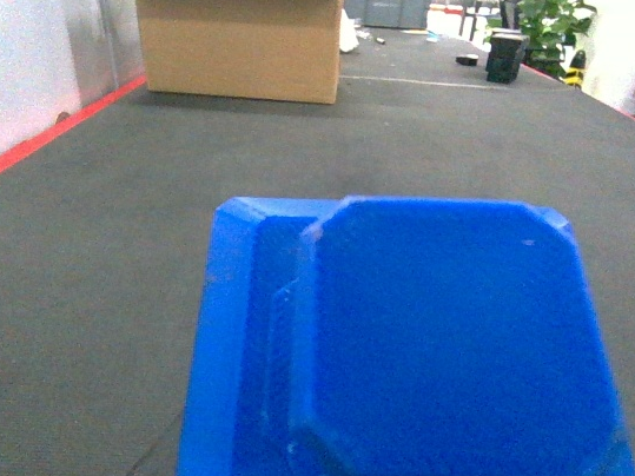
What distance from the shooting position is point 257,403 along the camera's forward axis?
0.223ft

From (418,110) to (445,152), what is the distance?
318 mm

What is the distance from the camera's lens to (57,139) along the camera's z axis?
2.798ft

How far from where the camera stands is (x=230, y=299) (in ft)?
0.250

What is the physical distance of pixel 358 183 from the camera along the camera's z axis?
75.0cm

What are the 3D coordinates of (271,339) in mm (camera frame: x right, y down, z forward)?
(-7, 16, 72)

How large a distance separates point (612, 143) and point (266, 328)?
1.169 meters

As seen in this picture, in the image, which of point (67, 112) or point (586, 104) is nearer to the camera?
point (67, 112)

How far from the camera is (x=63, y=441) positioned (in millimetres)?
318

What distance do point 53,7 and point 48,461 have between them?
912 mm

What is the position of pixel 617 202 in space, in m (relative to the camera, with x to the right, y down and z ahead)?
(0.473, -0.057, 0.747)

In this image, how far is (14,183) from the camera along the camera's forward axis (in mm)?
684

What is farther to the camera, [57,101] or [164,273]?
[57,101]

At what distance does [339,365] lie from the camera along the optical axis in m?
0.062

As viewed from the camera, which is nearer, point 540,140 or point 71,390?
point 71,390

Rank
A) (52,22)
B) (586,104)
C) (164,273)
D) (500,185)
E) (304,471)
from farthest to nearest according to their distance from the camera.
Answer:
(586,104)
(52,22)
(500,185)
(164,273)
(304,471)

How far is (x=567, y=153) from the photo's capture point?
94.9 cm

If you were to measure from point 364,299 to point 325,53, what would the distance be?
1.130 metres

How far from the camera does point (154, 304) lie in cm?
45.5

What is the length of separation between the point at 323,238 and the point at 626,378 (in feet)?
1.431

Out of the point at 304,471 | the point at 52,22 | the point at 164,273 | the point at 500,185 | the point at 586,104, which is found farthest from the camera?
the point at 586,104

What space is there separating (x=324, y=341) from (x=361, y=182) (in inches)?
27.68

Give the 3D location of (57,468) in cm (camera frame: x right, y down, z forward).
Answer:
(-16.9, 15.0, 30.1)
